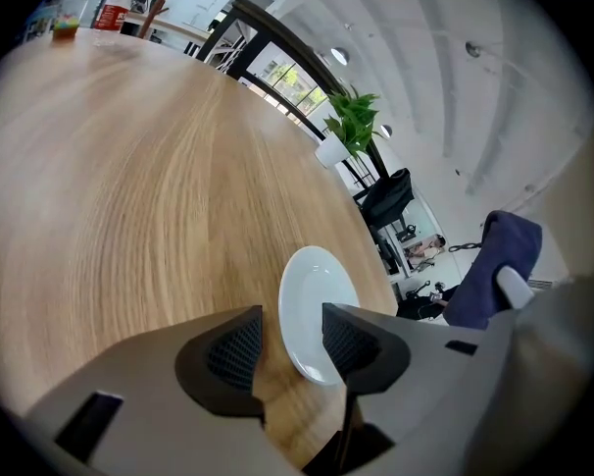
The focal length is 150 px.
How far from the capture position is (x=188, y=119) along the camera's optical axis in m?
0.124

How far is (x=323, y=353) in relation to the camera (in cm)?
13.3

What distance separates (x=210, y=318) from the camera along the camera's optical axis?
2.58 inches

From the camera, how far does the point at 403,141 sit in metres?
3.868

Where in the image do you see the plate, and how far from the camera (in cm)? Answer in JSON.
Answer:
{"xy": [313, 287], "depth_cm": 14.7}

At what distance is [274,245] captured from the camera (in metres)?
0.150

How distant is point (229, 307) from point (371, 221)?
4.120ft

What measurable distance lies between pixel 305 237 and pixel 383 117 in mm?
6432

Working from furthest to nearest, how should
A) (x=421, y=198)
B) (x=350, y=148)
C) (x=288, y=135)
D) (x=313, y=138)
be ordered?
(x=421, y=198)
(x=313, y=138)
(x=350, y=148)
(x=288, y=135)

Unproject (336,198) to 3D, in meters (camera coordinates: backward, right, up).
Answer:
(-0.400, 0.111, 0.110)

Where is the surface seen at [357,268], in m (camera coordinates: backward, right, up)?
(-0.295, 0.126, -0.064)

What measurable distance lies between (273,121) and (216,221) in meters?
0.378

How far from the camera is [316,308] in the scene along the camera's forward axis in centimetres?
13.8

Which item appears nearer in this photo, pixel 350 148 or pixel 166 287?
pixel 166 287

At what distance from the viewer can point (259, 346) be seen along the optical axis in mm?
88

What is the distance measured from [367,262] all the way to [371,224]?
925 millimetres

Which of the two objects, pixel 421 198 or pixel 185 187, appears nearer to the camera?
pixel 185 187

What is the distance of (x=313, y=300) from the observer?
0.140 metres
